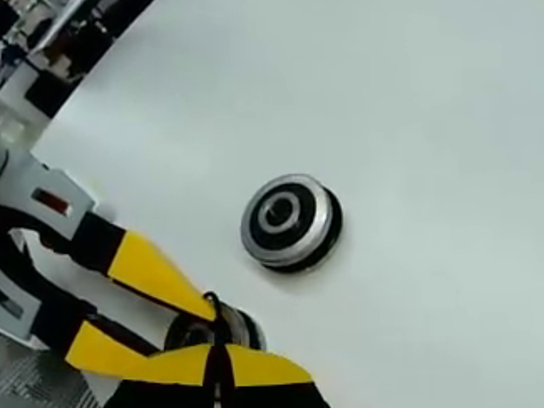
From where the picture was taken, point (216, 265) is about 17.8 centimetres away.
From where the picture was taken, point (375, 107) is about 17.8 centimetres away.
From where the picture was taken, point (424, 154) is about 15.1 centimetres away.
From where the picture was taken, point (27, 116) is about 281.1 centimetres away.
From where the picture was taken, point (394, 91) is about 17.7 centimetres away.
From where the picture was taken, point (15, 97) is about 266.3 centimetres away.
